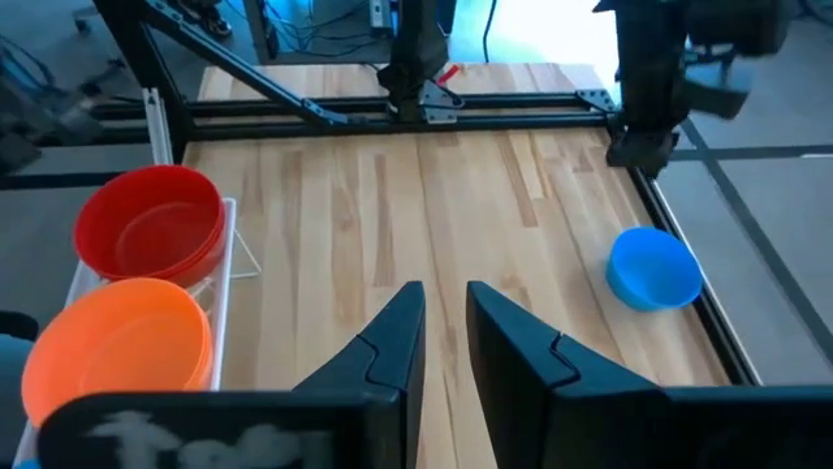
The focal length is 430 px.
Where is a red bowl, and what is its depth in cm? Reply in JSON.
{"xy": [147, 222], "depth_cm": 41.8}
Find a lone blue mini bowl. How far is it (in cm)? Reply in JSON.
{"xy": [654, 269], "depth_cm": 59.6}
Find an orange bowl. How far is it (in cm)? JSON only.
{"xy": [124, 344], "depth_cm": 34.1}
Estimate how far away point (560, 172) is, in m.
0.702
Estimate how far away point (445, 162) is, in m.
0.698
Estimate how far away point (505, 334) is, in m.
0.079
